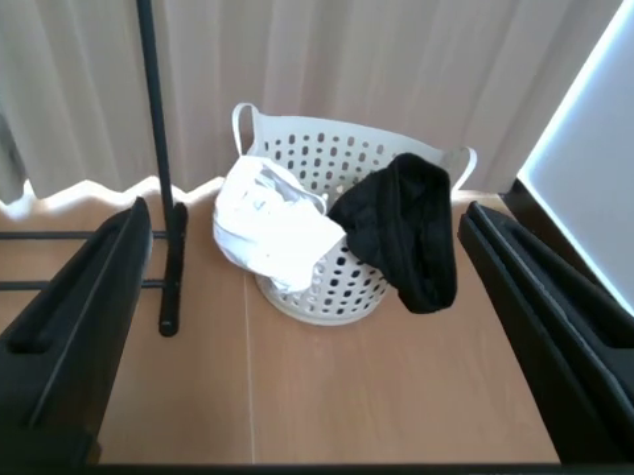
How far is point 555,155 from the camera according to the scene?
1260 millimetres

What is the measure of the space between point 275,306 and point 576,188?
2.785 feet

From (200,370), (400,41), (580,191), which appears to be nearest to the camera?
(200,370)

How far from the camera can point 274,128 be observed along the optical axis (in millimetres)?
956

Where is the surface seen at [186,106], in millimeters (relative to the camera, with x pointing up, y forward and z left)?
(323, 1034, 320)

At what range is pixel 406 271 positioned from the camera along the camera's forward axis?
0.680 metres

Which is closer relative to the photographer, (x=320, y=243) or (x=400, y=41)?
(x=320, y=243)

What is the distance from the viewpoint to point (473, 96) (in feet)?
3.789

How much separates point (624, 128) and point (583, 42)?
228 mm

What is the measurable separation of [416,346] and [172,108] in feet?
2.631

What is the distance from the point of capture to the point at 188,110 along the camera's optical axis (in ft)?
3.421

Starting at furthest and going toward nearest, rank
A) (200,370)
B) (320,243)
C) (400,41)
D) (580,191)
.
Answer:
(580,191) > (400,41) > (200,370) > (320,243)

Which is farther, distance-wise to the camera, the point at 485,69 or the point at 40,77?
the point at 485,69

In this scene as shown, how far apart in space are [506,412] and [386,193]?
20.92 inches

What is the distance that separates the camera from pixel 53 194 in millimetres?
1133

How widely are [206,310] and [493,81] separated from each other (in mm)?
906

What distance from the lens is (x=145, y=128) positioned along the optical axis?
1.116 m

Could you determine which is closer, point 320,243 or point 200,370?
point 320,243

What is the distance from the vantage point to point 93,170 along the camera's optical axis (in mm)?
1145

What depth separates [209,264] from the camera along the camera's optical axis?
1067 millimetres

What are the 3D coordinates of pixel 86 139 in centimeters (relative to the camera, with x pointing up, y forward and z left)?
(25.6, 106.7, 59.8)

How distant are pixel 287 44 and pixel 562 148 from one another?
80.1 cm

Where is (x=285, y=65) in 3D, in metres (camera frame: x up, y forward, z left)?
(0.410, 1.023, 0.075)
